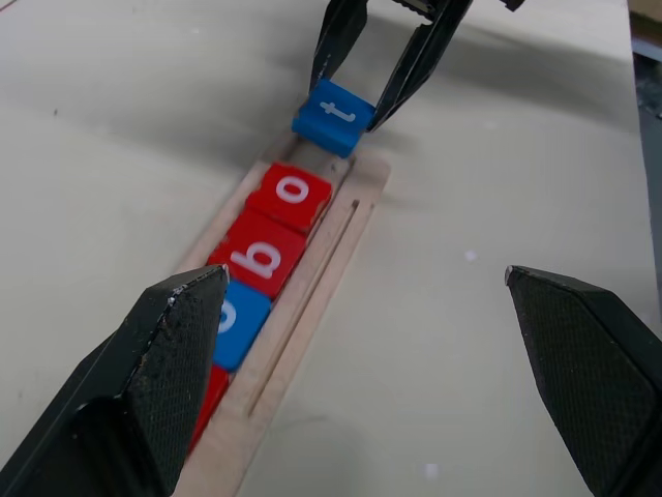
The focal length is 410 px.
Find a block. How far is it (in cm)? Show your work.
Pixel: (334, 118)
Edge pixels: (306, 103), (360, 134)
Size in pixels = √((360 − 306)² + (134 − 103)²) = 62 px
Real size ≈ 2.9 cm
Distance = focal length × real size / size in pixels = 410 × 2.9 / 62 = 19.2 cm
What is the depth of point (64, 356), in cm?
13.6
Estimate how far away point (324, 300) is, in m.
0.165
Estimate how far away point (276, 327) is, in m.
0.156
